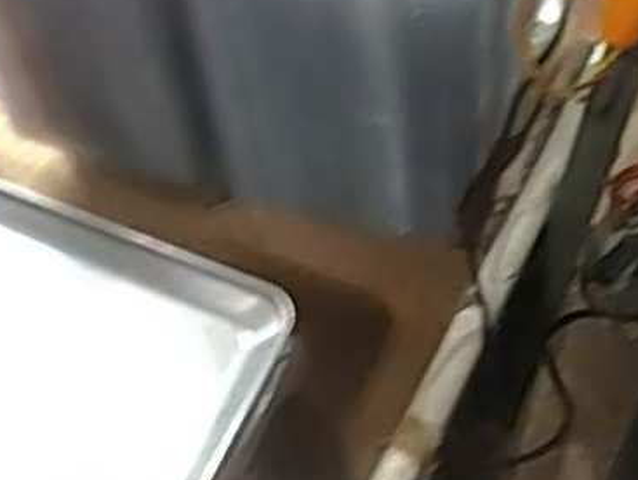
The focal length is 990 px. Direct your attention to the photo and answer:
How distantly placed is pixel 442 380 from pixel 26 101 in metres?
0.362

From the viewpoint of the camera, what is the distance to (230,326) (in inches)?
22.67

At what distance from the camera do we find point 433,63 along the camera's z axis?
539mm

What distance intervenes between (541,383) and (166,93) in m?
0.351

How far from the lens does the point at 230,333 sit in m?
0.575

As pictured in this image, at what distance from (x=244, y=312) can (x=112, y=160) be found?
23.8cm

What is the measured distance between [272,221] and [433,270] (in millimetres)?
128

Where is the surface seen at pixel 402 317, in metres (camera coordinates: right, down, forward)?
(0.059, 0.054, 0.732)

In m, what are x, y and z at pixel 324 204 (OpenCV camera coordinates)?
(0.003, -0.026, 0.705)

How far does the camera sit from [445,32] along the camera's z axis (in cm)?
52.1

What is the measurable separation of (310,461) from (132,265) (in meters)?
0.162

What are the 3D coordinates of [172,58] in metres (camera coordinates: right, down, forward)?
(-0.098, -0.122, 0.655)

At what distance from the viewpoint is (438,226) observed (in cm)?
65.4

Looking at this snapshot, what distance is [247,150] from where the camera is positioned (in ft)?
2.291

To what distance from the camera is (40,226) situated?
2.013 ft

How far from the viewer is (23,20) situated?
0.653 m

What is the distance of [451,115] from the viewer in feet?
1.868
